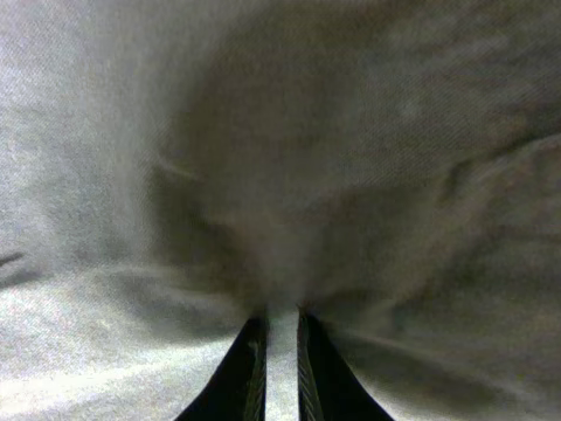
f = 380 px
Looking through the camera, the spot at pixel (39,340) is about 10.3 cm away.
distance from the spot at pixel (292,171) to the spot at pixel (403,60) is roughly 3.1 cm
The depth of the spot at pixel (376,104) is 7.7 cm.
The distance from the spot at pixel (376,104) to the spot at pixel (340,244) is 3.1 cm.
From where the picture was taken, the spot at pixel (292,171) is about 8.4 cm away.
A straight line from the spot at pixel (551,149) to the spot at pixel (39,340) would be 13.3 cm long.
